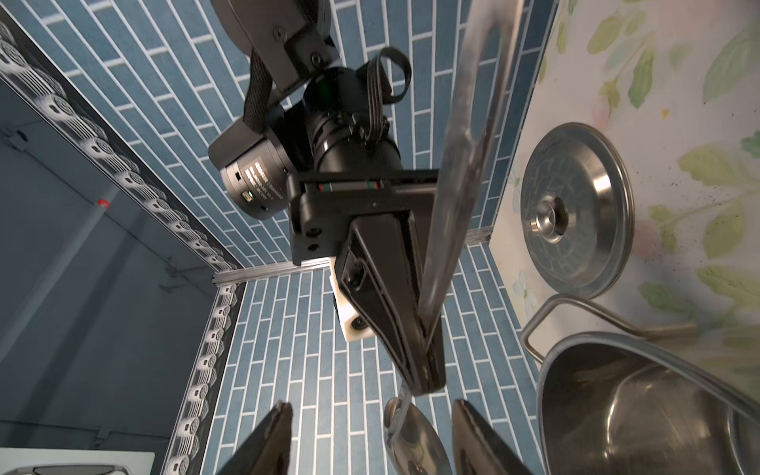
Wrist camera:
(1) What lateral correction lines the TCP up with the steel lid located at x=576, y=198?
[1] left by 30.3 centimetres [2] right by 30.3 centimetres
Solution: 2
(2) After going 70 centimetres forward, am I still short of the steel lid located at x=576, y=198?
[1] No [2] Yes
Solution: 1
